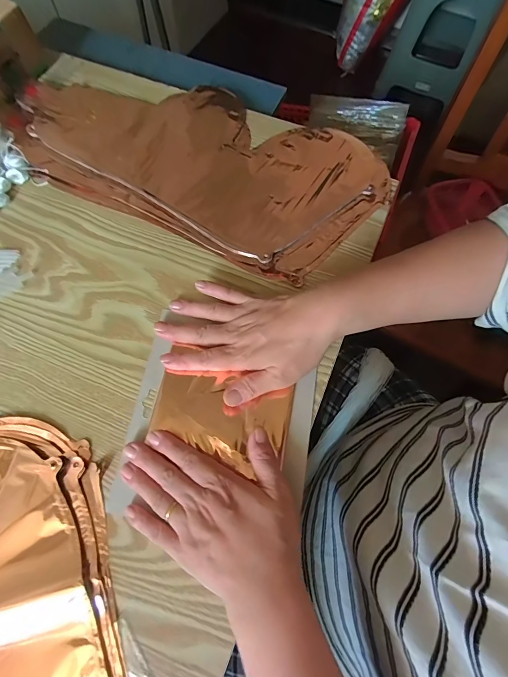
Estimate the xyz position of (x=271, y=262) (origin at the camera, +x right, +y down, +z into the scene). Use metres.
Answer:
(0.019, -0.083, 0.376)

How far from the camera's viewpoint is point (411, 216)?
2.967 feet

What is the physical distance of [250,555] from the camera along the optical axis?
0.800 feet

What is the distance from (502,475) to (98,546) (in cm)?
30.5

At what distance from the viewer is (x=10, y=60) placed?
0.446 meters

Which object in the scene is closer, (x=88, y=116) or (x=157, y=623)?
(x=157, y=623)

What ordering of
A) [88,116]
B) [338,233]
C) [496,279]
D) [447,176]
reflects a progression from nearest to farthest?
[496,279]
[338,233]
[88,116]
[447,176]

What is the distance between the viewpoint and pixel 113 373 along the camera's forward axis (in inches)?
13.38

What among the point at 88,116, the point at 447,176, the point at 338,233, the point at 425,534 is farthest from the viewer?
the point at 447,176

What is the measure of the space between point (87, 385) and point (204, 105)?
38.4 centimetres

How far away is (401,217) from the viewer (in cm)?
90.6

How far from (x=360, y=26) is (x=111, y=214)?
205.6 cm

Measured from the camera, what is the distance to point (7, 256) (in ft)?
1.265

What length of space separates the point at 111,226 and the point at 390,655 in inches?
18.50

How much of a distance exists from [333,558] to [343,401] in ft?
0.699

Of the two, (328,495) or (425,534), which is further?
(328,495)

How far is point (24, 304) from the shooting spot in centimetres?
36.6

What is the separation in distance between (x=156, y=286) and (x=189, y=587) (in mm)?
279

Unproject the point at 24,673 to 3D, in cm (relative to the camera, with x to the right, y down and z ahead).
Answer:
(-16.7, 24.3, 25.1)

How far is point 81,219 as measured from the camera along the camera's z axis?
40.5 centimetres

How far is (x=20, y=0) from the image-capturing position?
80.5 centimetres

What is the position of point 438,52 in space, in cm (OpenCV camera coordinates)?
(105.9, -164.0, 198.9)
